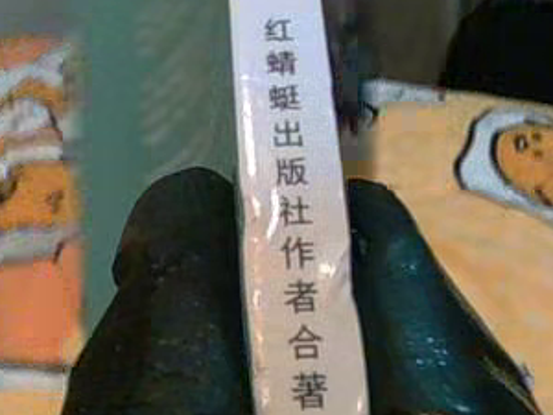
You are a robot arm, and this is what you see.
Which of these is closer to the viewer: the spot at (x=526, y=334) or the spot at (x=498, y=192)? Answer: The spot at (x=526, y=334).
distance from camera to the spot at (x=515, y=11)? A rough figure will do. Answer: 1.11 m.
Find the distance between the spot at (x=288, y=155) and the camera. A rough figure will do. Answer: 0.07 m.
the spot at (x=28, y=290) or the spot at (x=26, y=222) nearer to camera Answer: The spot at (x=28, y=290).
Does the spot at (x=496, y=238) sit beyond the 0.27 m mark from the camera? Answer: Yes.
